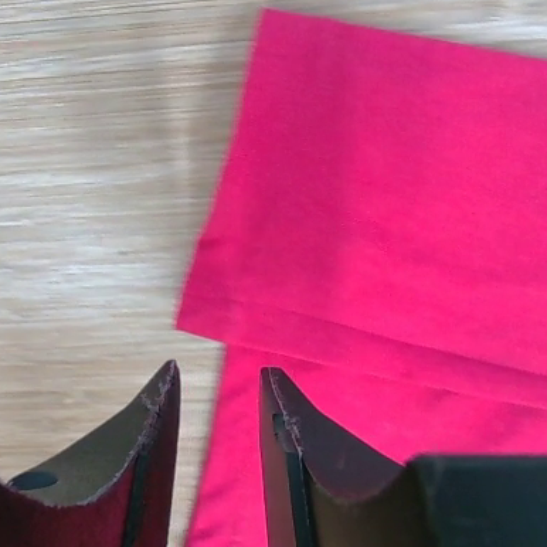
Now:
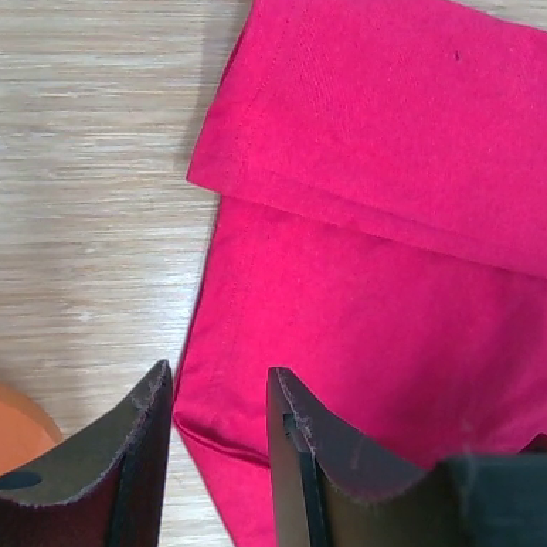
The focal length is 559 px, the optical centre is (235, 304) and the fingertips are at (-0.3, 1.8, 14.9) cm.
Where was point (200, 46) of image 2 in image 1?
[185, 150]
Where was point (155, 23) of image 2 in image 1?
[123, 126]
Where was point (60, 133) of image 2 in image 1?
[18, 269]
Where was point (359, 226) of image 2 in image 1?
[417, 375]
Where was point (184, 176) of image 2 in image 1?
[174, 321]
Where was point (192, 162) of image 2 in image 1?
[181, 305]
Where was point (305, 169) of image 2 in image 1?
[337, 306]
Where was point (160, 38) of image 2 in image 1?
[131, 145]
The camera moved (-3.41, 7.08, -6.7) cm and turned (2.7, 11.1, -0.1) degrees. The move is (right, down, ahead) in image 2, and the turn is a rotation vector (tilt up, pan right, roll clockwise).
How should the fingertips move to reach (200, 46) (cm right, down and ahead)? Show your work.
Same point in image 1: (185, 150)
Lens distortion: small
Corrected for the turn = (185, 150) rotated by (-2.7, -11.1, 0.1) degrees = (74, 173)
Disparity in y = 173 − 46 = 127 px
Pixels from centre = 173 − 304 = -131 px
Depth = (focal length × move down − pixels from centre × move ahead) / disparity = (559 × 7.08 − (-131) × (-6.7)) / 127 = (3957.72 − 877.7) / 127 = 3080.02 / 127 = 24.3 cm
Right of the camera ≈ -1.5 cm
Down from the camera ≈ -11.4 cm
From the fingertips = (right, down, depth) − fingertips = (-1.5, -11.4, 24.3) − (-0.3, 1.8, 14.9) = (-1.2, -13.2, 9.4) cm
If I closed now, would that point be between the fingertips? no
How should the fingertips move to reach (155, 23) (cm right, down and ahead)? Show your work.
Same point in image 1: (123, 126)
Lens distortion: small
Corrected for the turn = (123, 126) rotated by (-2.7, -11.1, 0.1) degrees = (7, 145)
Disparity in x = 7 − 155 = -148 px
Pixels from centre = 7 − 235 = -228 px
Depth = (focal length × move right − pixels from centre × move ahead) / disparity = (559 × (-3.41) − (-228) × (-6.7)) / (-148) = (-1906.19 − 1527.6) / (-148) = -3433.79 / (-148) = 23.2 cm
Right of the camera ≈ -3.4 cm
Down from the camera ≈ -11.8 cm
From the fingertips = (right, down, depth) − fingertips = (-3.4, -11.8, 23.2) − (-0.3, 1.8, 14.9) = (-3.1, -13.6, 8.3) cm
If I closed now, would that point be between the fingertips? no
